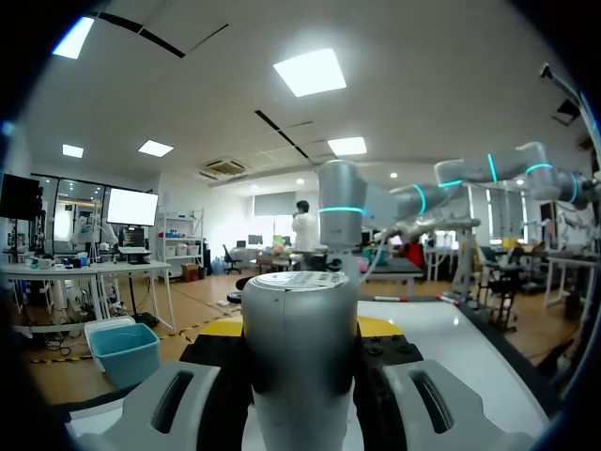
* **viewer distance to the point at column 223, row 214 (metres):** 5.33
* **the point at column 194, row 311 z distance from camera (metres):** 2.24
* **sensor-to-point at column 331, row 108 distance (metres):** 2.18
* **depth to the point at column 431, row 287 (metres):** 3.18
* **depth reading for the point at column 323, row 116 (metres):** 2.39
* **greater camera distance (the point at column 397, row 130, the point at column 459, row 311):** point at column 397, row 130
